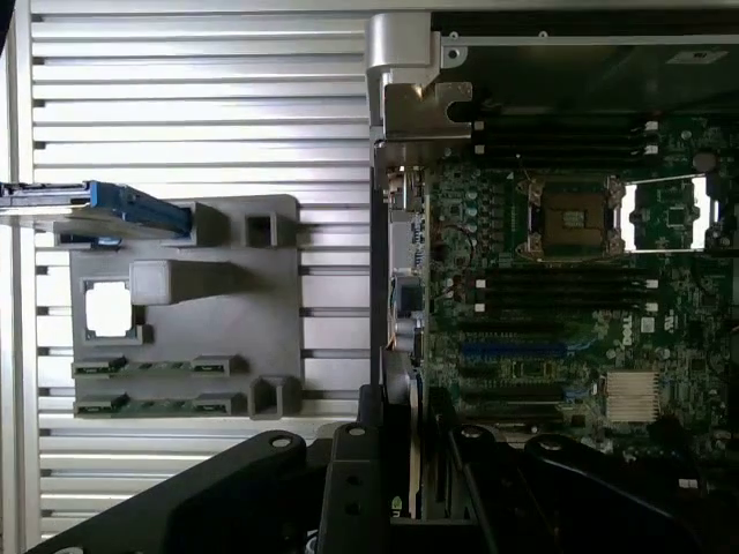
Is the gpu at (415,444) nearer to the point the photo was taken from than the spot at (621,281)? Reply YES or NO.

YES

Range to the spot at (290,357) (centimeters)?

42.7cm

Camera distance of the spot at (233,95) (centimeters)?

43.0cm

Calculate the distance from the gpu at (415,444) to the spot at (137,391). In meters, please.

0.373m

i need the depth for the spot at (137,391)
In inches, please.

16.7in

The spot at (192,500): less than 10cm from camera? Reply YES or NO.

YES

